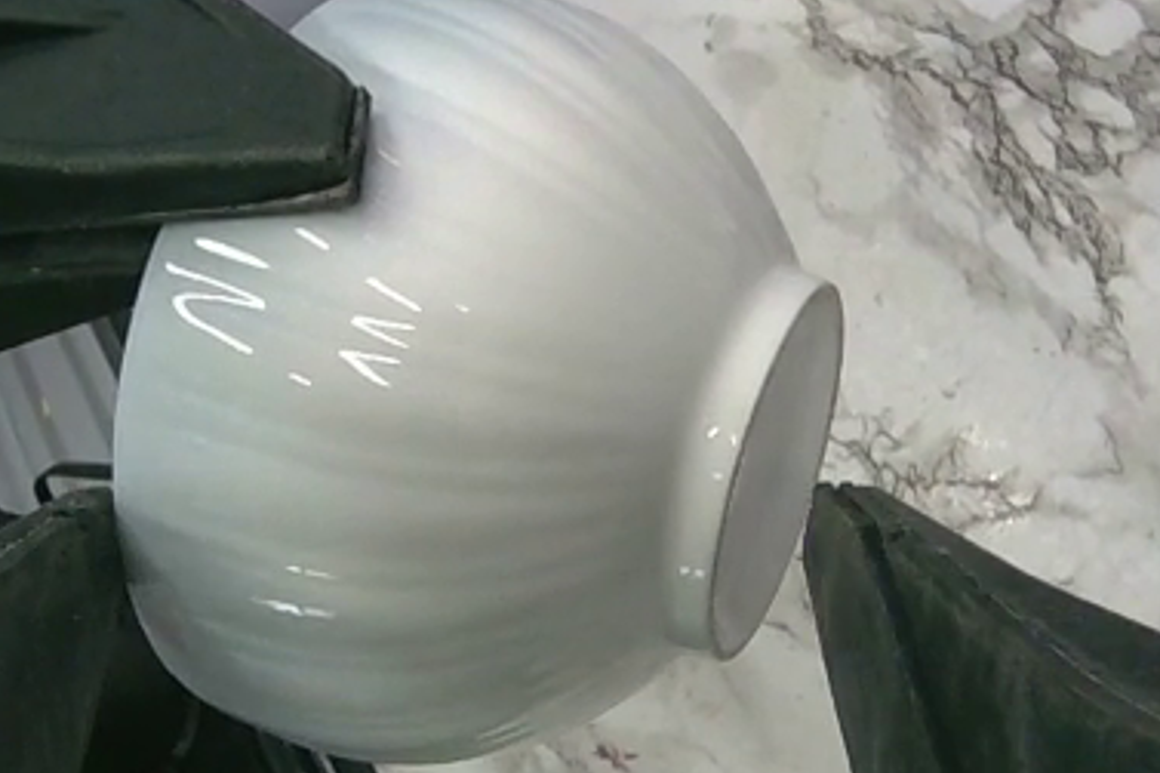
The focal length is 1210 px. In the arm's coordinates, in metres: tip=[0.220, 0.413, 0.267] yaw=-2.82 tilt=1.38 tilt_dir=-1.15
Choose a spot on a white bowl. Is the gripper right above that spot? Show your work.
White bowl: at (469, 438)
Where the gripper would land: (470, 521)
Offset right in the image ≈ 0.010 m
Offset up in the image ≈ 0.002 m
Image right, in the arm's axes = (cos(yaw), sin(yaw)) = (cos(-2.82), sin(-2.82)) = (-0.949, -0.316)
Image up, in the arm's axes = (-sin(yaw), cos(yaw)) = (0.316, -0.949)
Move = offset right × image right + offset up × image up = 0.010 × (-0.949, -0.316) + 0.002 × (0.316, -0.949) = (-0.009, -0.005) m
Target = tip + move = (0.220, 0.413) + (-0.009, -0.005) = (0.211, 0.408) m
Length of the move = √((-0.009)² + (-0.005)²) = 0.010 m
Lined up (within 0.02 m)? 0.010 < 0.02, so yes
